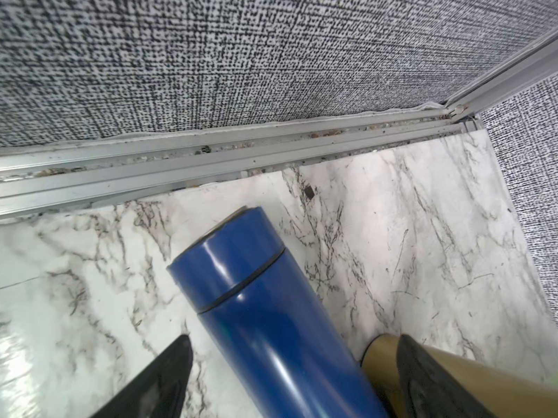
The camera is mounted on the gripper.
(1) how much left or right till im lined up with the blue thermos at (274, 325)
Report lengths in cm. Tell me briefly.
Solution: Roughly 0.8 centimetres to the left.
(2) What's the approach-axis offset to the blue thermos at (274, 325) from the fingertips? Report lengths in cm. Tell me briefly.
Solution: About 2.1 centimetres.
